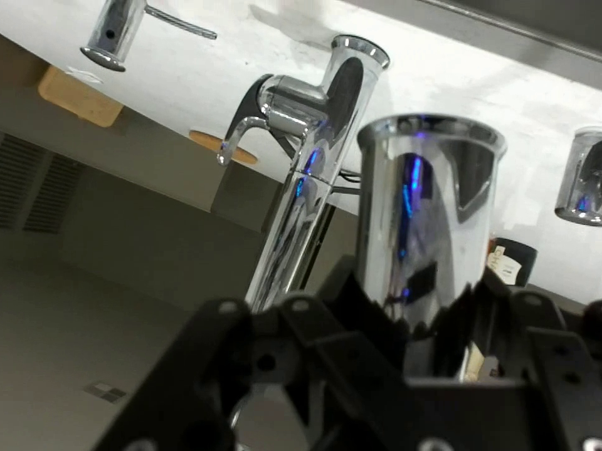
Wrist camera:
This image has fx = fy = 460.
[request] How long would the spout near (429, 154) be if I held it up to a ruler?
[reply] About 6.0 cm
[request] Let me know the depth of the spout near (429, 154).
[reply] About 13.2 cm
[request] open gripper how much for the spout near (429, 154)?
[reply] About 3.9 cm
